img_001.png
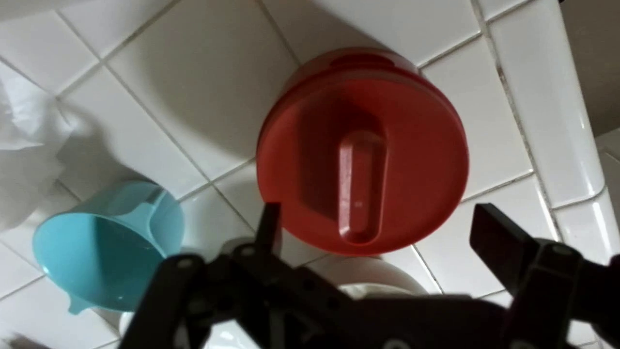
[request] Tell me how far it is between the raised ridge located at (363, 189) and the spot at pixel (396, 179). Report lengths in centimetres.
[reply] Approximately 1.8 centimetres.
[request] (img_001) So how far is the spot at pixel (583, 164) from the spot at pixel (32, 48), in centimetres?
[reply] Approximately 38.2 centimetres.
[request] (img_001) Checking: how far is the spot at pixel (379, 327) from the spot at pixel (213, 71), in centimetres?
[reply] Approximately 20.4 centimetres.
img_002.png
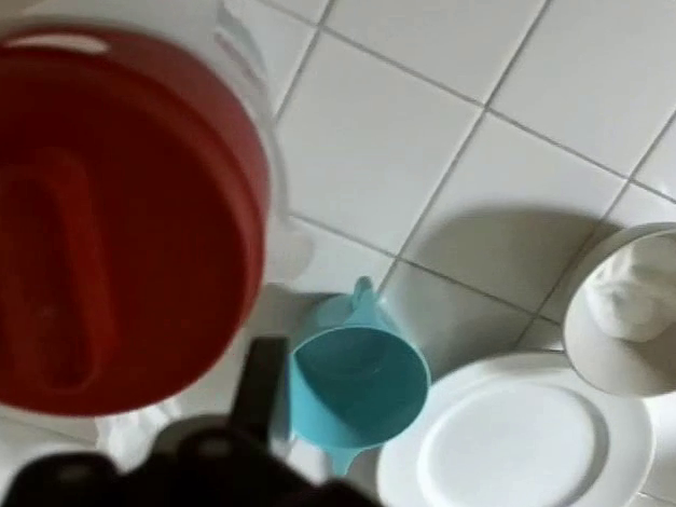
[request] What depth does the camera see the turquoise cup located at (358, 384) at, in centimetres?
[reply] Approximately 55.3 centimetres.
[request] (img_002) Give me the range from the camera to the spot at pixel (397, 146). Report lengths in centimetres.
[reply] Approximately 48.5 centimetres.
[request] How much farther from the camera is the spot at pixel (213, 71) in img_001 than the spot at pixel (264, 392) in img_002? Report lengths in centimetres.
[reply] 10.1 centimetres.
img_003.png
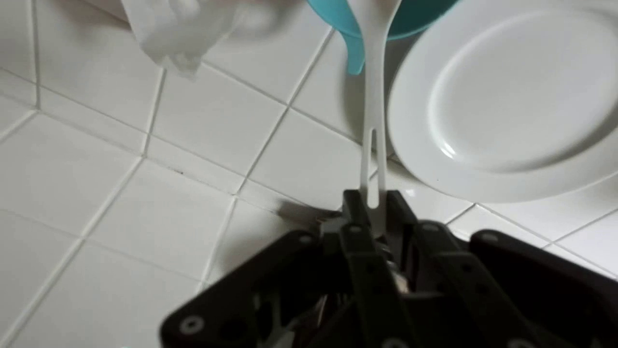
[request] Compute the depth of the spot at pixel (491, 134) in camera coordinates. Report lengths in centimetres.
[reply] Approximately 30.2 centimetres.
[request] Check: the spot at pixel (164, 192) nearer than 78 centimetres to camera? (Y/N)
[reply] Y.
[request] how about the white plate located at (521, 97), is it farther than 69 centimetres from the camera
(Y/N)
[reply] N.
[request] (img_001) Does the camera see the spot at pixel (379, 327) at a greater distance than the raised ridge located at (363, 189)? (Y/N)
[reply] N.
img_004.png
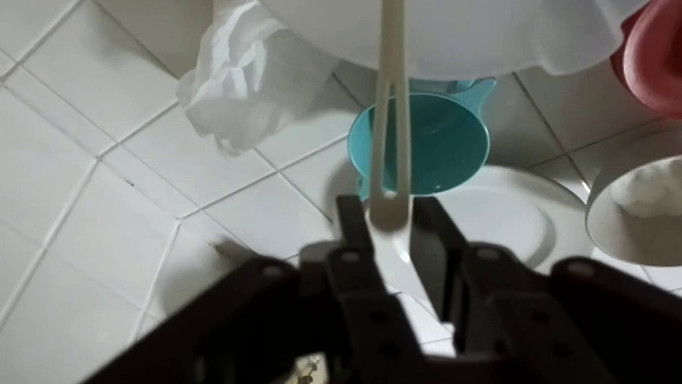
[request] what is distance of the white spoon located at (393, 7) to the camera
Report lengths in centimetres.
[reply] Approximately 16.1 centimetres.
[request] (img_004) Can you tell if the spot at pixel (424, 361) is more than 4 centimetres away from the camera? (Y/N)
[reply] Y.
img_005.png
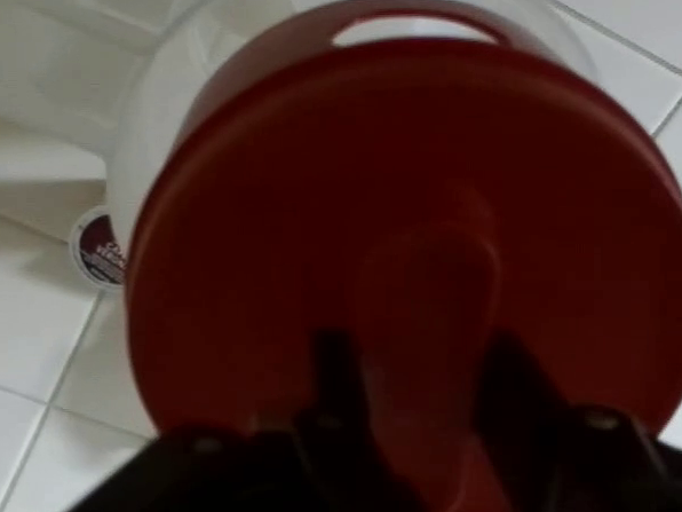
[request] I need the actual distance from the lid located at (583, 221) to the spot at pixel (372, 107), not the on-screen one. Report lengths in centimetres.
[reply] Approximately 4.5 centimetres.
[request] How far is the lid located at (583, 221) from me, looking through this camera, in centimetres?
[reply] Approximately 15.8 centimetres.
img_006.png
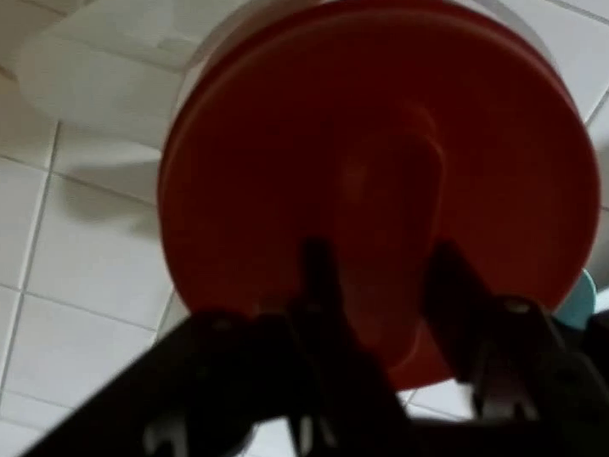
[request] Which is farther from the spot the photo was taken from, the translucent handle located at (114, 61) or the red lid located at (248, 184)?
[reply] The translucent handle.
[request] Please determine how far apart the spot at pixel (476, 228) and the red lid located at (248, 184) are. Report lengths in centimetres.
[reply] Approximately 6.1 centimetres.
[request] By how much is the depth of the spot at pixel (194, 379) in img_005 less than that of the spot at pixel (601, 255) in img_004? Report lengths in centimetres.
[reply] 36.7 centimetres.
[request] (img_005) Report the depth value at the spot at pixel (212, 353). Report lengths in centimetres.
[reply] Approximately 16.8 centimetres.
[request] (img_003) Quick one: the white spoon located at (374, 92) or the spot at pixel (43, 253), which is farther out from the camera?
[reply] The spot at pixel (43, 253).
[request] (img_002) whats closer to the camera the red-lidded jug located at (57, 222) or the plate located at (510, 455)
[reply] The red-lidded jug.
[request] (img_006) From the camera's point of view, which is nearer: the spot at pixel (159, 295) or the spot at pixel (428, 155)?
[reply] The spot at pixel (428, 155).
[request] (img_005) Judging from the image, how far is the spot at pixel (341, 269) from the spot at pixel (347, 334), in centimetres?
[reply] Approximately 1.3 centimetres.
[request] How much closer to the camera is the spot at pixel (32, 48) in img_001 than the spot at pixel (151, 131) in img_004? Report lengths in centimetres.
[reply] 25.6 centimetres.
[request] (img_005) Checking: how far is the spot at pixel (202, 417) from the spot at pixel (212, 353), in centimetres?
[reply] Approximately 1.7 centimetres.
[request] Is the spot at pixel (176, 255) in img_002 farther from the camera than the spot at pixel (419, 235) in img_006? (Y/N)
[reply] Y.
